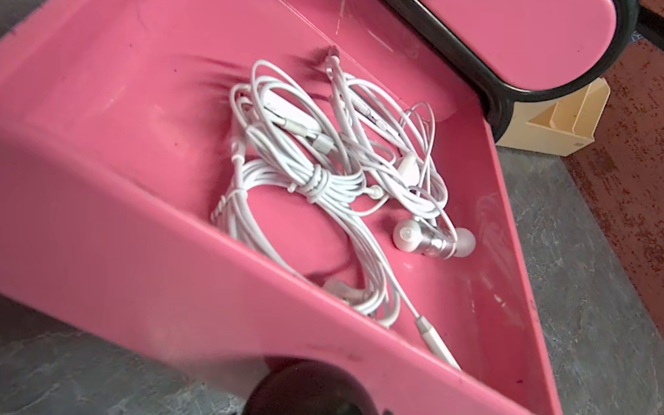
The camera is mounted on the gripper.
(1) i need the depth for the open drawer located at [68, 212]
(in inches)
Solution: around 2.8 in
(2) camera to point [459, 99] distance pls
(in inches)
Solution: around 9.4 in
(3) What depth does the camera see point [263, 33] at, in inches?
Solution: around 7.4 in
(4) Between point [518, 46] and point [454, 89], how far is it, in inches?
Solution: around 1.5 in
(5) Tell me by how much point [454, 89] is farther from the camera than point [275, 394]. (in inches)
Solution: around 5.8 in
